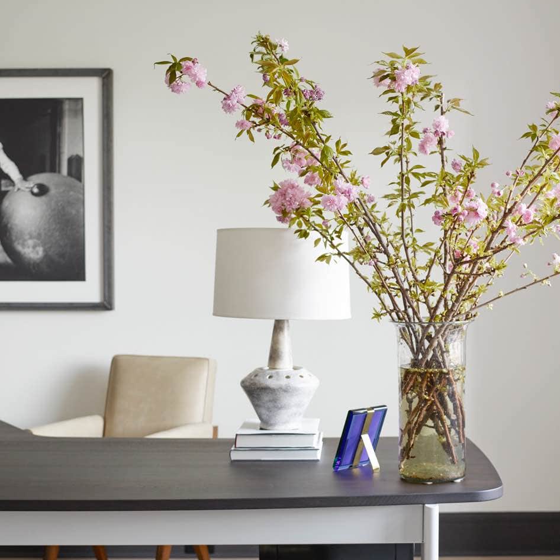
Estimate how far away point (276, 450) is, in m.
2.871
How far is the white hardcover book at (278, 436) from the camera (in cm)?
288.1
